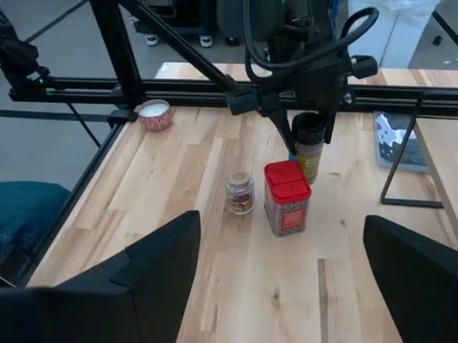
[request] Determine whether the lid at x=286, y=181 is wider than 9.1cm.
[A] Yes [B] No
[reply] [B]
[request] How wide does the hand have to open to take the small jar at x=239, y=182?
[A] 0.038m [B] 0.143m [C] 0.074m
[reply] [A]
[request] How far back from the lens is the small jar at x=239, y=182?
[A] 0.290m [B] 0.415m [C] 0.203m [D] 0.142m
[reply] [B]
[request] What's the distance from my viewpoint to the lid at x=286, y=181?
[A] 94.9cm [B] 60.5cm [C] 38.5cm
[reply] [C]
